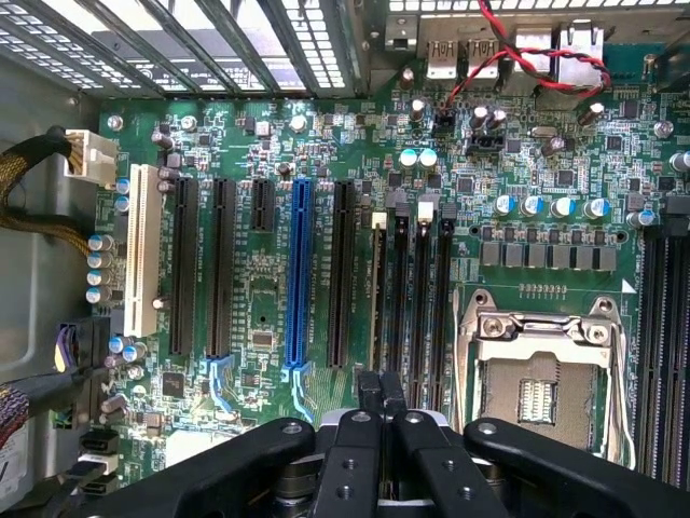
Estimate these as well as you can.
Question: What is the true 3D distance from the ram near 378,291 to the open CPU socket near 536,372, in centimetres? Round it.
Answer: 8 centimetres.

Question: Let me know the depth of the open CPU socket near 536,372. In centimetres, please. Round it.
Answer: 20 centimetres.

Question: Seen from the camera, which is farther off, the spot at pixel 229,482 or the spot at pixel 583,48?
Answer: The spot at pixel 583,48.

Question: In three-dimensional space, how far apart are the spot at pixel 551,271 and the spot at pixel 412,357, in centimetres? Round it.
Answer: 8 centimetres.

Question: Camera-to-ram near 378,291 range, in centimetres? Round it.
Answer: 20 centimetres.

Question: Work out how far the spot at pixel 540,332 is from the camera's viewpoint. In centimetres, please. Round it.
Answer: 19 centimetres.

